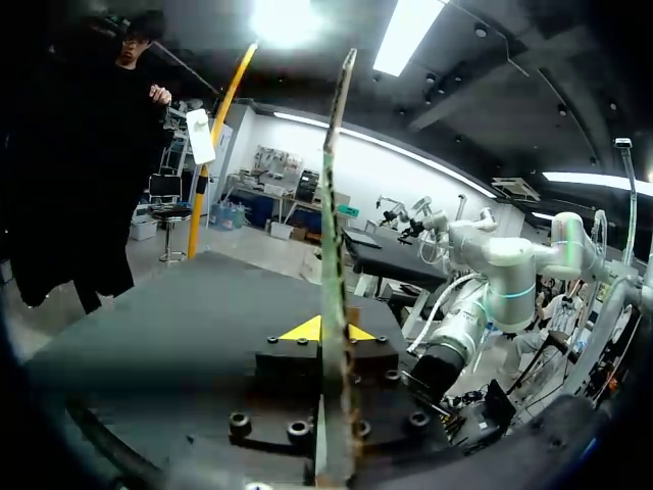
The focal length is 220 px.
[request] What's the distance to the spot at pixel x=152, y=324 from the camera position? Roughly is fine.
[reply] About 0.3 m.
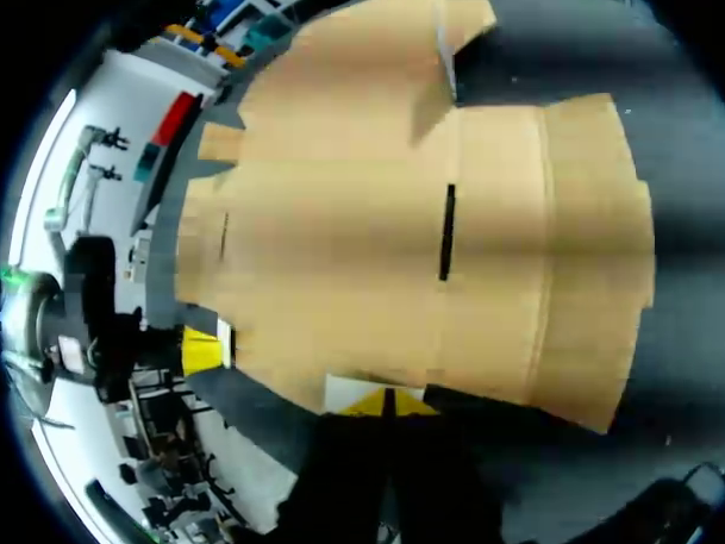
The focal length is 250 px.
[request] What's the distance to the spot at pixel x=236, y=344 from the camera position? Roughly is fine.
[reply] About 0.2 m.
